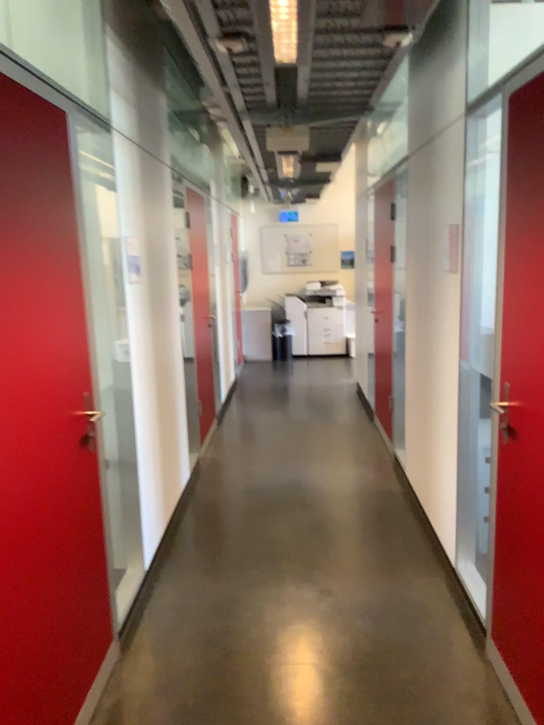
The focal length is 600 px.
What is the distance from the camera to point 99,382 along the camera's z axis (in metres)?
2.15

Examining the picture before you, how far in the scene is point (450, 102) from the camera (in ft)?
9.66

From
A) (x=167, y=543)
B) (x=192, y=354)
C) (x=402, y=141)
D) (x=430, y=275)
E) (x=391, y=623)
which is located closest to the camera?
(x=391, y=623)

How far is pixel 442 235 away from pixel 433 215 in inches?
7.0

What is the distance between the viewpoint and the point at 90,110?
220 cm

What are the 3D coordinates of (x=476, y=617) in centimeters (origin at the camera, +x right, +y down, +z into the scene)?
(91, 116, 264)

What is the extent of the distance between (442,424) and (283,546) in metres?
1.11

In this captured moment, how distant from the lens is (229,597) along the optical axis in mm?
2832

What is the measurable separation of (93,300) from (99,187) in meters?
0.43

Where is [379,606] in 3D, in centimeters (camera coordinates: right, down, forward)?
(49, 114, 271)

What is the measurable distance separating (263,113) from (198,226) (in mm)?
1132

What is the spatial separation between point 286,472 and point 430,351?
1.44 meters

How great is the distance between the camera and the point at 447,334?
3375 millimetres

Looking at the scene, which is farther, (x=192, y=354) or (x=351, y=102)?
(x=192, y=354)

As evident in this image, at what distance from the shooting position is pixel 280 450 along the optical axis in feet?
16.2

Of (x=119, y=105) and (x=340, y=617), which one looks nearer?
(x=340, y=617)

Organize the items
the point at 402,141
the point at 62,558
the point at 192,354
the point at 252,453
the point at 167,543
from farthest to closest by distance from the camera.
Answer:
the point at 252,453 → the point at 402,141 → the point at 192,354 → the point at 167,543 → the point at 62,558

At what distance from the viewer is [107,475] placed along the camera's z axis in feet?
7.13

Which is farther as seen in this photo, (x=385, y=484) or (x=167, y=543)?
(x=385, y=484)

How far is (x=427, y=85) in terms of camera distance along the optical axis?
135 inches

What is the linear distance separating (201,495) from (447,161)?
2548 mm

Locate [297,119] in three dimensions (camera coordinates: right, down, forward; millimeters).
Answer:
(136, -1197, 3043)

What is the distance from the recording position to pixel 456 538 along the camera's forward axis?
2.91 m
